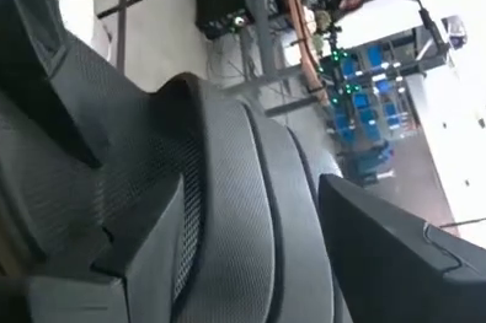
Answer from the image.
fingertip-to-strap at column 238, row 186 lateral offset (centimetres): 0.6 left
